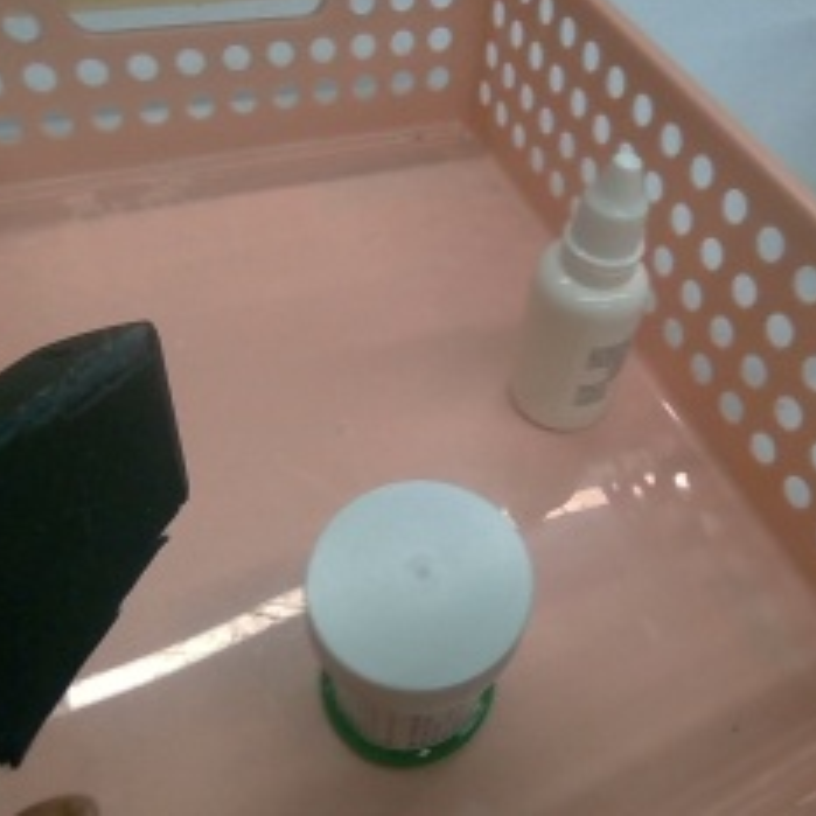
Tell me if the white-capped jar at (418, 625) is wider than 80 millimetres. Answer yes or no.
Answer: no
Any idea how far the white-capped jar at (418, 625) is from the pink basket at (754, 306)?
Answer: 122 millimetres
